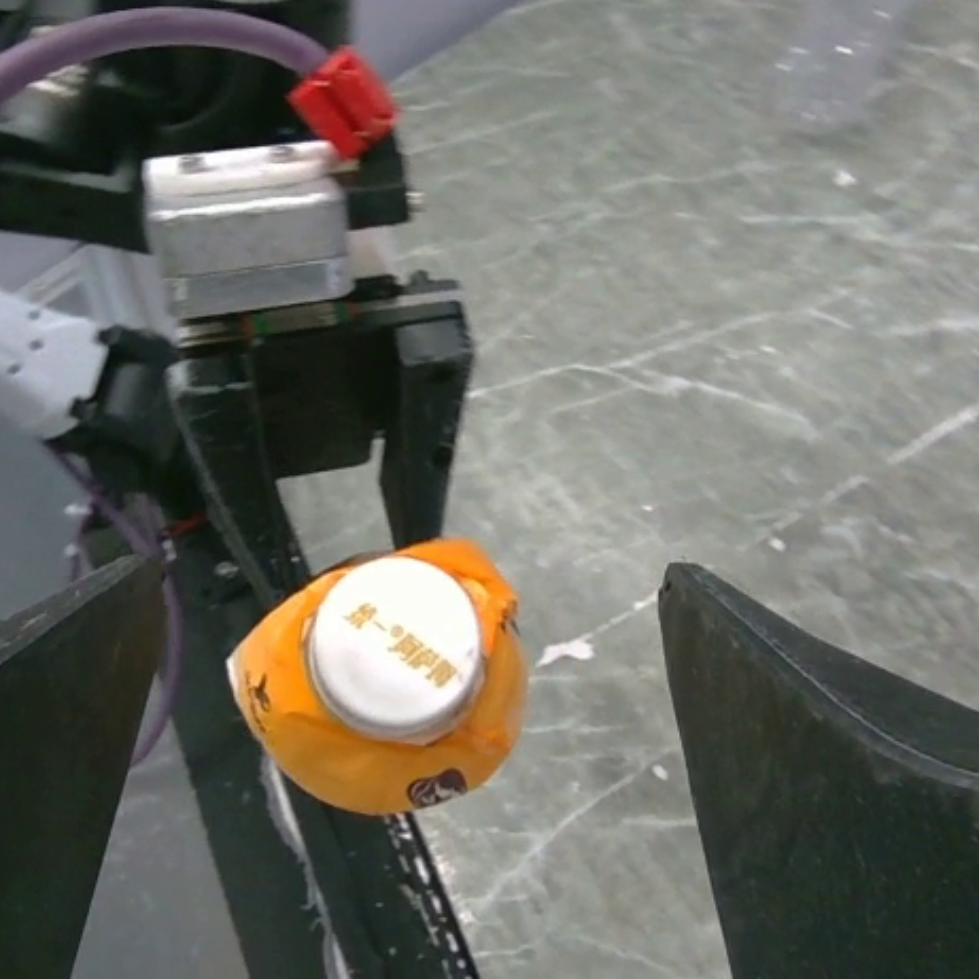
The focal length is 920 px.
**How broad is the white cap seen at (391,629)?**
About 1.2 in

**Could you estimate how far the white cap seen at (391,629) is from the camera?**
About 6.3 in

